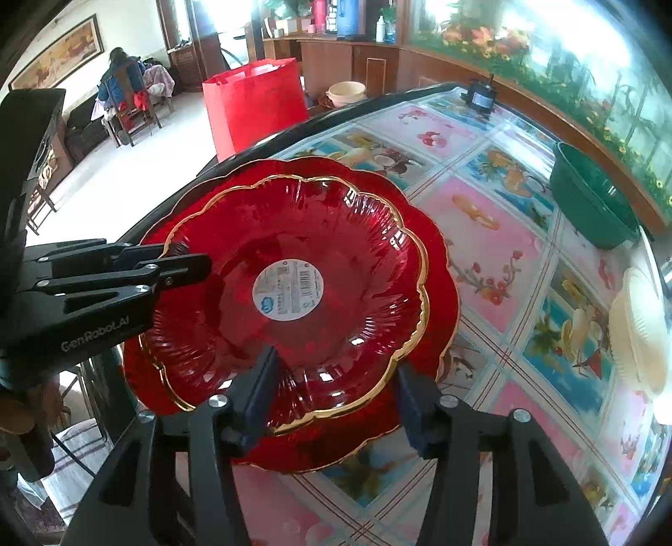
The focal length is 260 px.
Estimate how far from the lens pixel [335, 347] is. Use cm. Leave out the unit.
13.4

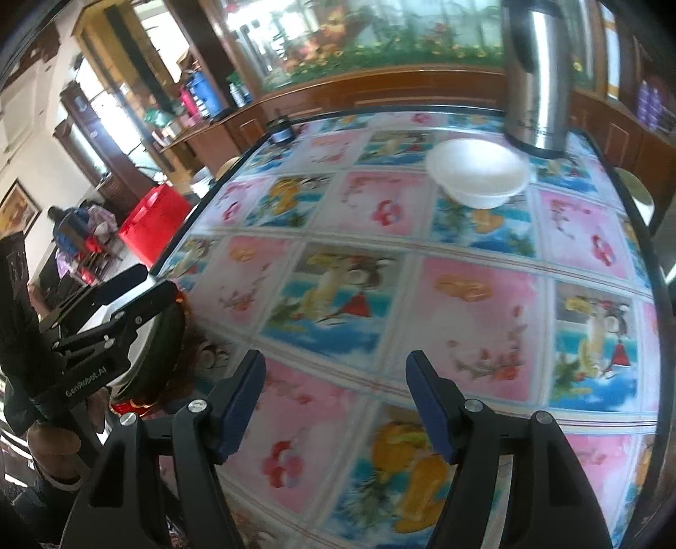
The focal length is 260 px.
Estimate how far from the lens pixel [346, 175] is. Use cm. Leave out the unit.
37.8

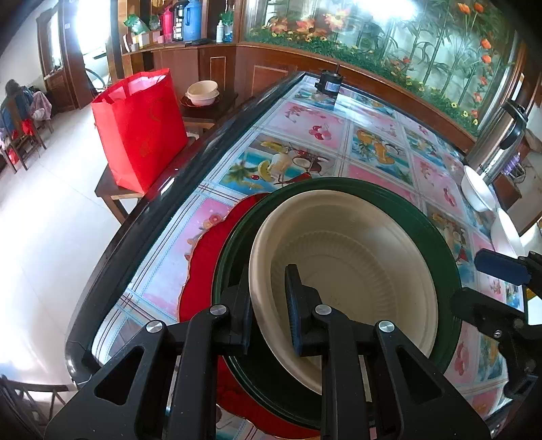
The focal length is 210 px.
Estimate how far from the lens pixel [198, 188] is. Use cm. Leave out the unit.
22.4

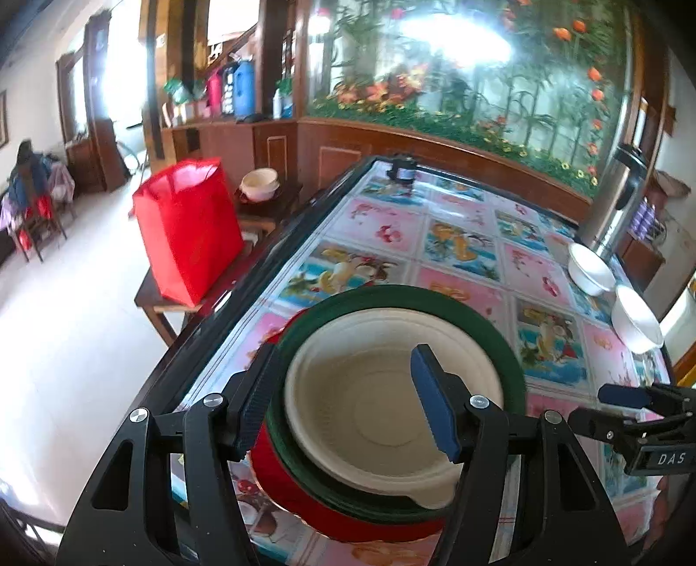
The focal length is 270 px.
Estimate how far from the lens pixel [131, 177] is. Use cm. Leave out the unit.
245.9

